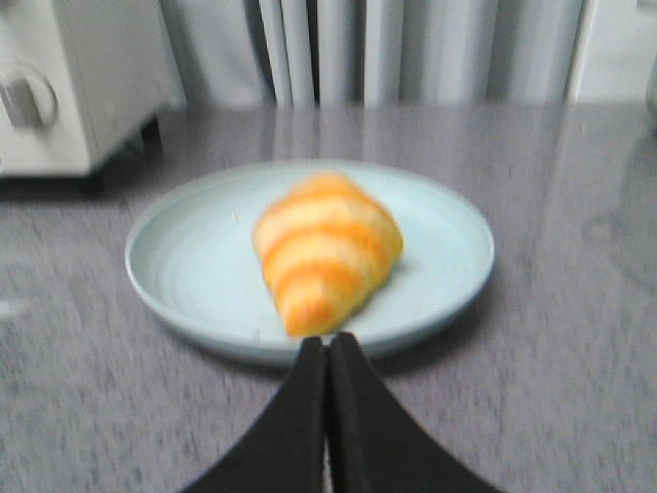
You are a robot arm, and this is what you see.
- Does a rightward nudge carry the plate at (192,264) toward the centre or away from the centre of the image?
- toward the centre
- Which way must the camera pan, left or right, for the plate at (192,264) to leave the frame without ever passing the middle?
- right
